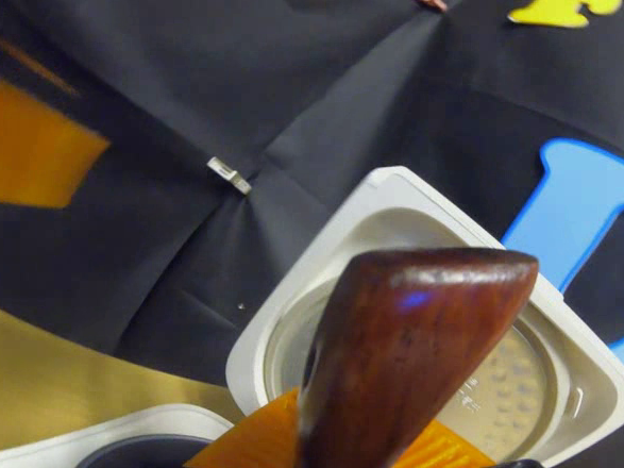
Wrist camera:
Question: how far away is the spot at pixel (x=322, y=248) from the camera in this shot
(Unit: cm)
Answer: 17.3 cm

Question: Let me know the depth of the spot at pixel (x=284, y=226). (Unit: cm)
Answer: 65.6 cm

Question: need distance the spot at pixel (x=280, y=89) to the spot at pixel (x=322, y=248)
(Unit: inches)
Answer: 21.5 in

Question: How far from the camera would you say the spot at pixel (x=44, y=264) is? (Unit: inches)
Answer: 20.7 in

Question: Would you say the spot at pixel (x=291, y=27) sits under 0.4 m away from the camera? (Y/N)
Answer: N

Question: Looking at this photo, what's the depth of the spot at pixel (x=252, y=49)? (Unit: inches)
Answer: 20.4 in

